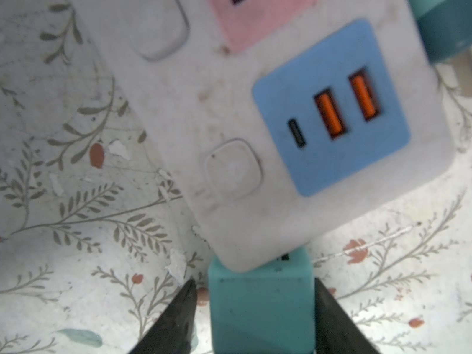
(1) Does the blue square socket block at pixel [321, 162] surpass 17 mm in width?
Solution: yep
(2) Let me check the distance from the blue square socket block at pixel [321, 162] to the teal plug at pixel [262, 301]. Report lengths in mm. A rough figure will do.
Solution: 50
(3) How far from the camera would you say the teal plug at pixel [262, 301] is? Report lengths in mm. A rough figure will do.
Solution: 70
